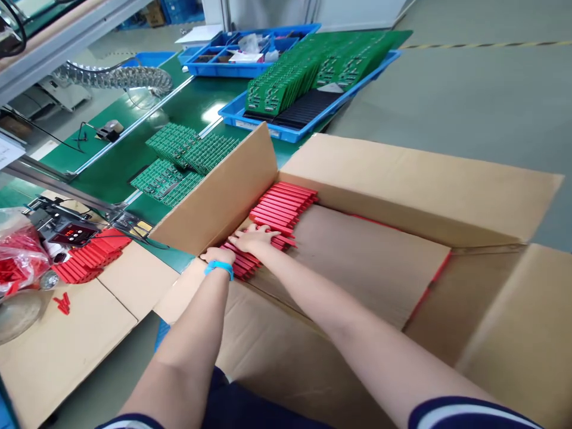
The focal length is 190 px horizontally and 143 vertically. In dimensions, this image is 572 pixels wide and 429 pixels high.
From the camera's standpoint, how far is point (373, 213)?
2.035 feet

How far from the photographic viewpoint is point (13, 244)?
30.9cm

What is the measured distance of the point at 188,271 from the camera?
42.2 cm

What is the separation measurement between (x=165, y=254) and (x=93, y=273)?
0.25 m

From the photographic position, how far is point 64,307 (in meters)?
0.36

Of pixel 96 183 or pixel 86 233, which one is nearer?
pixel 86 233

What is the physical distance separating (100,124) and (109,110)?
0.558 ft

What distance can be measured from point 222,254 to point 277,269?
0.377 ft

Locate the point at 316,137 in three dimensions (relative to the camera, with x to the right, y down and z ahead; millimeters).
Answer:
(79, -294, 634)

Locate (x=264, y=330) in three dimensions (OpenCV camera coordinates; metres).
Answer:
(-0.041, 0.313, 0.409)

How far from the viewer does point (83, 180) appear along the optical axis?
0.64 metres

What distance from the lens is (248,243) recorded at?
1.457 feet

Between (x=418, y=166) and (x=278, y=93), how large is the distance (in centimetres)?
50.1

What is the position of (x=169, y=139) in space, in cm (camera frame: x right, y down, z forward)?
(-37.7, -35.8, 55.7)

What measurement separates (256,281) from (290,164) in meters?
0.44

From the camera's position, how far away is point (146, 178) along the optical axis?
478 mm

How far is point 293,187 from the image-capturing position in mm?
615

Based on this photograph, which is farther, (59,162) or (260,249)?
(59,162)

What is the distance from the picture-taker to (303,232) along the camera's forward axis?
64.0cm

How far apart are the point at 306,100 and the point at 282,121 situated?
14.5 cm
